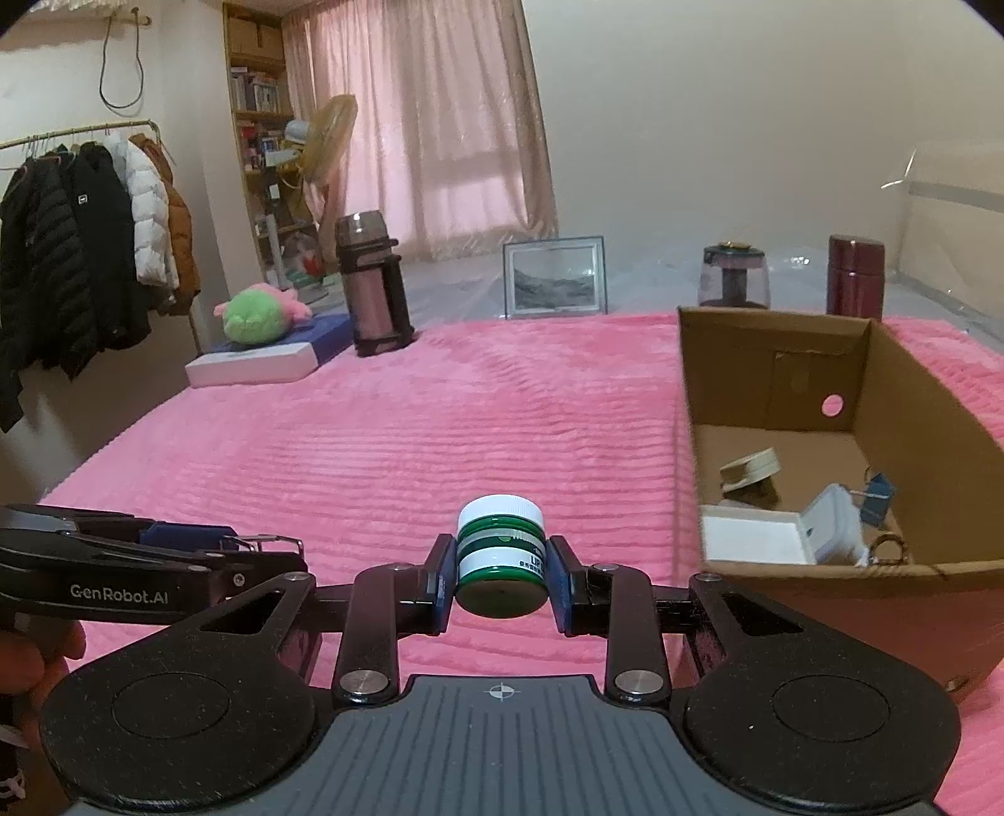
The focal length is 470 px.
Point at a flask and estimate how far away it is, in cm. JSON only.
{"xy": [372, 289], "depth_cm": 85.9}
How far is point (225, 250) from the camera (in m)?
1.745
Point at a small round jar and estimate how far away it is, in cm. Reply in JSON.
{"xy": [501, 553], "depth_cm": 13.0}
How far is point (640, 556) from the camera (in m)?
0.334
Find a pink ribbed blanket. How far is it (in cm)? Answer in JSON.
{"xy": [440, 427], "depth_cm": 57.4}
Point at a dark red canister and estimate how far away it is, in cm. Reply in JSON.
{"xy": [855, 275], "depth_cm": 58.5}
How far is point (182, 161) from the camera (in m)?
1.461
